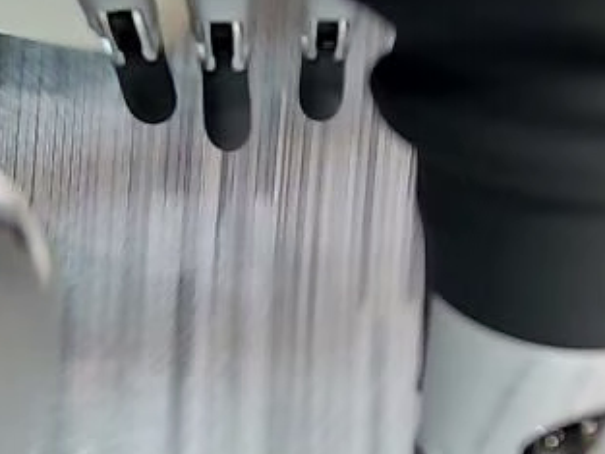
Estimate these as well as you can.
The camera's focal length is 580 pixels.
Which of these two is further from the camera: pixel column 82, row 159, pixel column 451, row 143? Pixel column 82, row 159
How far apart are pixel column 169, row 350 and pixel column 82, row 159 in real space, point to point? 193 mm
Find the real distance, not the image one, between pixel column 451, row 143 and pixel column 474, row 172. 5 mm
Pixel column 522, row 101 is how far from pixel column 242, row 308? 532 mm
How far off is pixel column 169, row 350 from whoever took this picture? 548 mm
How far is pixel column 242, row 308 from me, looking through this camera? 582 mm
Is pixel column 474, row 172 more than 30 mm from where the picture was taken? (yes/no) Yes
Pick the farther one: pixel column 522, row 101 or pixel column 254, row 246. Pixel column 254, row 246
